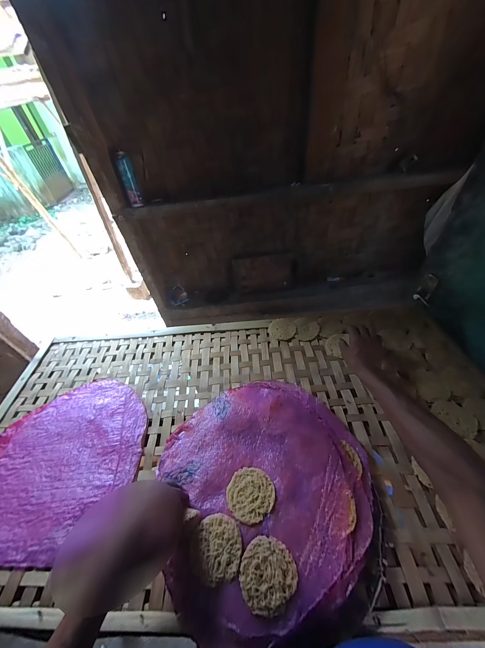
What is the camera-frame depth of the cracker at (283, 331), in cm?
73.7
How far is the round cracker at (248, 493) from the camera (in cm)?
41.3
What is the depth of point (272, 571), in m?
0.337
